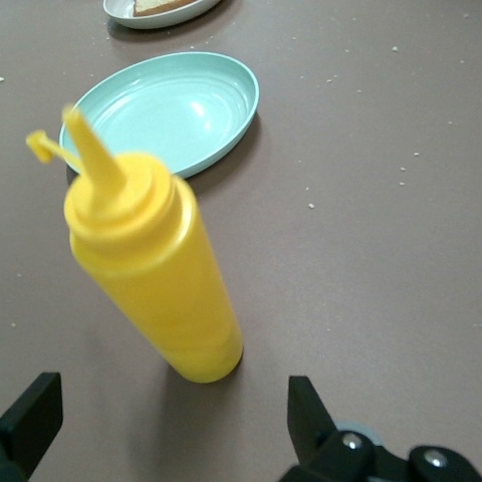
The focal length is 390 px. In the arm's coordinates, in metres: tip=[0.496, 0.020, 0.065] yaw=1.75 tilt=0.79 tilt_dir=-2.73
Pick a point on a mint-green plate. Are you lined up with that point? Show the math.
Mint-green plate: pixel (180, 107)
Spot straight below the gripper: (213, 420)
Offset right in the picture ≈ -0.025 m
Offset up in the picture ≈ 0.302 m
Picture right, in the arm's axes = (cos(yaw), sin(yaw)) = (cos(1.75), sin(1.75)) = (-0.178, 0.984)
Picture up, in the arm's axes = (-sin(yaw), cos(yaw)) = (-0.984, -0.178)
Move = offset right × picture right + offset up × picture up = -0.025 × (-0.178, 0.984) + 0.302 × (-0.984, -0.178) = (-0.293, -0.078) m
Target = tip + move = (0.496, 0.020) + (-0.293, -0.078) = (0.203, -0.058) m
Distance to move = √((-0.293)² + (-0.078)²) = 0.303 m
Lined up (within 0.02 m)? 0.303 ≥ 0.02, so no
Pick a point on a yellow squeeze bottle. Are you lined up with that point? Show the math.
Yellow squeeze bottle: pixel (138, 233)
Spot straight below the gripper: (213, 420)
Offset right in the picture ≈ 0.009 m (as if seen from straight overhead; perspective puts the point's pixel left of the landing spot)
Offset up in the picture ≈ 0.022 m
Picture right, in the arm's axes = (cos(yaw), sin(yaw)) = (cos(1.75), sin(1.75)) = (-0.178, 0.984)
Picture up, in the arm's axes = (-sin(yaw), cos(yaw)) = (-0.984, -0.178)
Move = offset right × picture right + offset up × picture up = 0.009 × (-0.178, 0.984) + 0.022 × (-0.984, -0.178) = (-0.023, 0.005) m
Target = tip + move = (0.496, 0.020) + (-0.023, 0.005) = (0.473, 0.025) m
Distance to move = √((-0.023)² + 0.005²) = 0.024 m
Lined up (within 0.02 m)? 0.024 ≥ 0.02, so no
